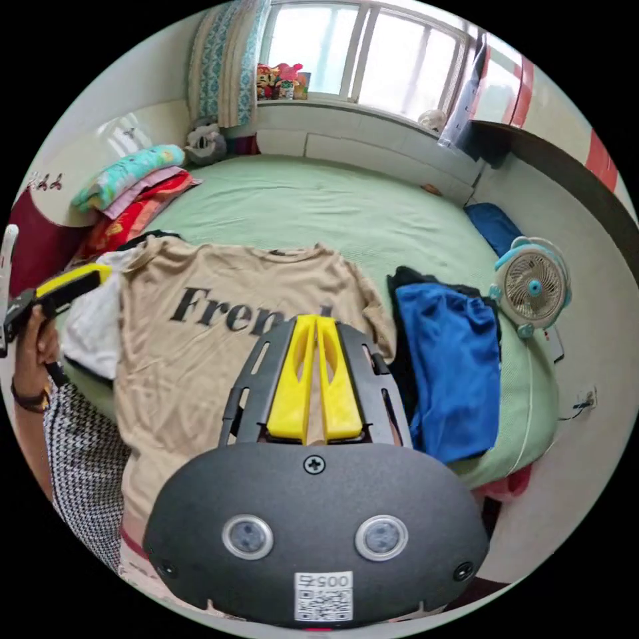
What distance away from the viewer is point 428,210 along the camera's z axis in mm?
775

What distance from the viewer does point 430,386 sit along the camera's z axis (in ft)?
0.737

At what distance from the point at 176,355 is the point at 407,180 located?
5.317 ft

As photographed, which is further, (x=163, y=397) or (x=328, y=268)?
(x=328, y=268)

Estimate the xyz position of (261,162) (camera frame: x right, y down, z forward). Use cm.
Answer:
(-37.7, -100.0, 87.6)

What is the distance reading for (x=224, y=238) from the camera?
0.444 m

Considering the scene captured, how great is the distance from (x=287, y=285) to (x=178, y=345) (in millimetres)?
257

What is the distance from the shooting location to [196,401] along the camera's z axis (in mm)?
254

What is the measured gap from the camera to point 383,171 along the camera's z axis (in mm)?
1033

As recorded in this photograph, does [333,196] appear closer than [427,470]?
No

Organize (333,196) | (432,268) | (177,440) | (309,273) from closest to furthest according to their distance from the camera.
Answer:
(177,440) → (309,273) → (432,268) → (333,196)

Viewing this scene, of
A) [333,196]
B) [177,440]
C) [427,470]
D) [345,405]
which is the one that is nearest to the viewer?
[427,470]

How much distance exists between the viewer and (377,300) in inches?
13.05

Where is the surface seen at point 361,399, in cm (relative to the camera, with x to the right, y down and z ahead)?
(1.6, 3.0, 6.9)

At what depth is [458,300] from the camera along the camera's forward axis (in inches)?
11.74

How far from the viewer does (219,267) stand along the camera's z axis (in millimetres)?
386

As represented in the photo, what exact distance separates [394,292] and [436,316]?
0.136 metres

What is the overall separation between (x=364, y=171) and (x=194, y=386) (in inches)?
55.98

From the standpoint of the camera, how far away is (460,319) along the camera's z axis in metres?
0.292

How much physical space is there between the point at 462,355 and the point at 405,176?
4.619 ft

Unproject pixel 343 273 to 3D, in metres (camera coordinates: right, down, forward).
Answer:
(0.048, -0.109, 0.406)

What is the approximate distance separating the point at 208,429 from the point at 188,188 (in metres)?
1.038
